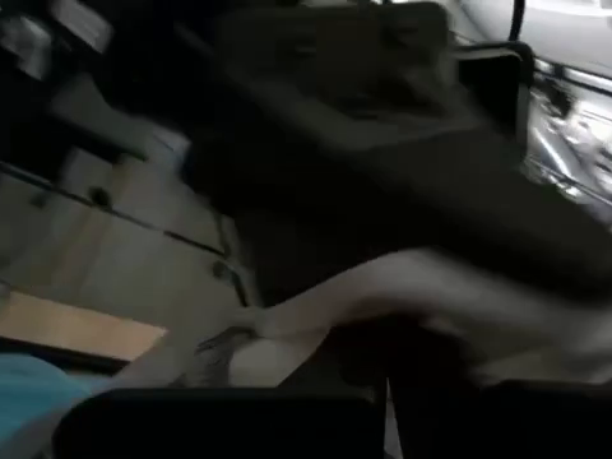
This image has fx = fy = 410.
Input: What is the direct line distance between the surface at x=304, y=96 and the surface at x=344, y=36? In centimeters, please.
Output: 2.0
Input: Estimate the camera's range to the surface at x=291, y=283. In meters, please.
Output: 0.093
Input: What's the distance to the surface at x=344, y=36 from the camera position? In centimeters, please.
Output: 9.2
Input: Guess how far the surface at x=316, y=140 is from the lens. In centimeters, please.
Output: 7.2
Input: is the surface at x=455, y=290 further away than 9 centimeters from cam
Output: Nope
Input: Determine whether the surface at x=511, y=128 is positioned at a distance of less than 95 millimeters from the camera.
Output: Nope
